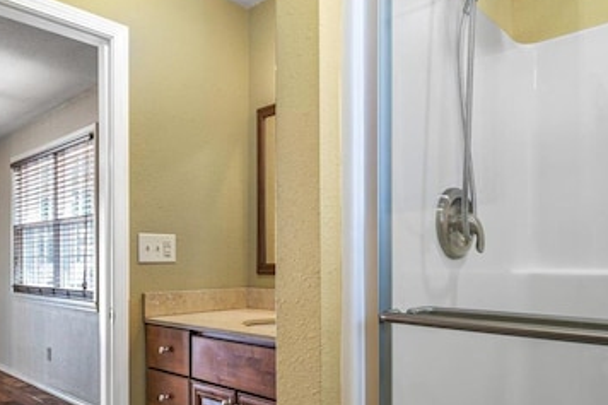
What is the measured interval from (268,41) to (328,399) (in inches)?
77.9

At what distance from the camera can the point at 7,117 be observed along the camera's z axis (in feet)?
15.4

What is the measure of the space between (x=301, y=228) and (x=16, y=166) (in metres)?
4.84

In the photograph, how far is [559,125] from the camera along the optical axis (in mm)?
1432

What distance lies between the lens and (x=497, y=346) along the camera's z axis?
3.92 ft

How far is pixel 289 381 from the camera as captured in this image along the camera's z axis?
0.96 meters

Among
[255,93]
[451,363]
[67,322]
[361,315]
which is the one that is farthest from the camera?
[67,322]

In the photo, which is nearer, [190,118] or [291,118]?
[291,118]

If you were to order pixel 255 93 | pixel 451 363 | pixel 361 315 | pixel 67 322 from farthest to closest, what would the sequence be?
pixel 67 322 > pixel 255 93 > pixel 451 363 > pixel 361 315

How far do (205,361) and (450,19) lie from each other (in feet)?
4.41

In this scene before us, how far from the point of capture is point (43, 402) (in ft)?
12.7

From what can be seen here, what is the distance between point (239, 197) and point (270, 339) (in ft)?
3.53

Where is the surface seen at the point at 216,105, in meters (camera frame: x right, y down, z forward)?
(-0.41, -0.45, 2.44)

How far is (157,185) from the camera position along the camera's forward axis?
2161 millimetres

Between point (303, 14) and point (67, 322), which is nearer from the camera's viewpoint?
point (303, 14)

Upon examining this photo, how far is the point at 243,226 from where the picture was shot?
2.48m

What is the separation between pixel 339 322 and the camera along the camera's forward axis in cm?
94

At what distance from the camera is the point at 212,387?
171cm

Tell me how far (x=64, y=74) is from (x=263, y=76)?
1896 millimetres

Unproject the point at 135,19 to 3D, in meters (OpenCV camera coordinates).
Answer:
(-0.69, -0.74, 2.19)

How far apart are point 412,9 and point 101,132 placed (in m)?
1.40

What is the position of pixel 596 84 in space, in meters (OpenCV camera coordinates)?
(0.83, -0.33, 1.38)
